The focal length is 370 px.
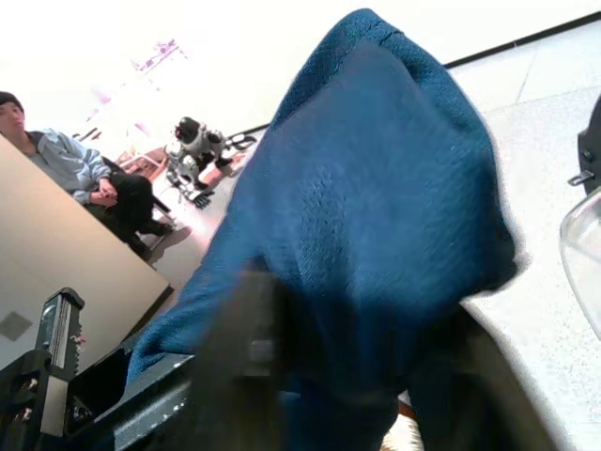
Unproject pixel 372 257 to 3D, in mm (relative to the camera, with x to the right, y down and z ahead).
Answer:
(16, 7, 82)

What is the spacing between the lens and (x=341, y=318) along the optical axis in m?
0.086

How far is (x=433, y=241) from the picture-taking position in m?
0.076

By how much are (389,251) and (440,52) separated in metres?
1.670

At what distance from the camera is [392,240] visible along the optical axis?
0.081m

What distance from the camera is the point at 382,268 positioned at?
0.080 metres

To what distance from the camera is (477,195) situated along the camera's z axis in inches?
2.93

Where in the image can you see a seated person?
(67, 169)

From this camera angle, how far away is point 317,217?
91 millimetres

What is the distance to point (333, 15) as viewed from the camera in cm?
156.8

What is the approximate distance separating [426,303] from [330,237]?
2.6cm

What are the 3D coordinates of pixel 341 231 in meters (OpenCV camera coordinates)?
(0.010, 0.002, 0.088)

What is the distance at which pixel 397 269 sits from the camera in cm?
7.8

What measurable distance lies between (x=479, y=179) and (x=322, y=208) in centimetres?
3.5
